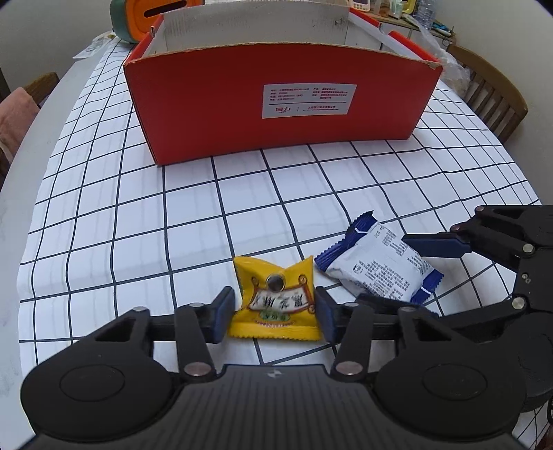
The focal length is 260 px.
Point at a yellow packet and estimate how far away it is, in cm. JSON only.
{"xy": [277, 308], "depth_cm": 14.4}
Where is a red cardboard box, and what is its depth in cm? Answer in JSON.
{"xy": [219, 78], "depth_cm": 16.2}
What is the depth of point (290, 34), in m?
0.307
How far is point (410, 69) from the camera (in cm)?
17.3
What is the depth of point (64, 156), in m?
0.235
